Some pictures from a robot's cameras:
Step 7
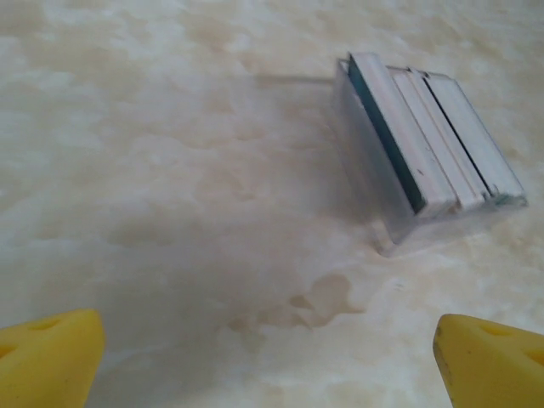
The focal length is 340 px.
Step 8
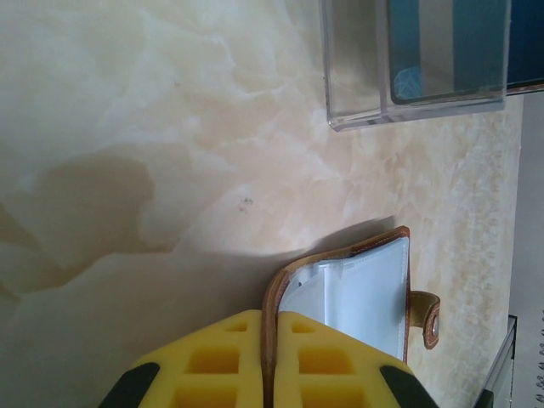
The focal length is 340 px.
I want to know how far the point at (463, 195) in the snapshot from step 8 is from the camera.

289mm

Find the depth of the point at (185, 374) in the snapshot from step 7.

162mm

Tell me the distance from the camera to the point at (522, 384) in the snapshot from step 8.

577mm

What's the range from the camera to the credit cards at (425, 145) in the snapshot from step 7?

149mm

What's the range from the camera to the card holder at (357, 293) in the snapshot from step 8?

154mm

